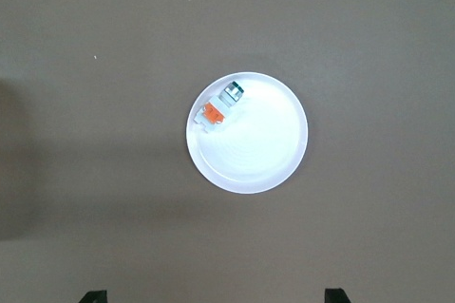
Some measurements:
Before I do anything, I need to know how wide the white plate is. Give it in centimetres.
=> 18.8 centimetres
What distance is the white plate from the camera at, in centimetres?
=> 58.0 centimetres
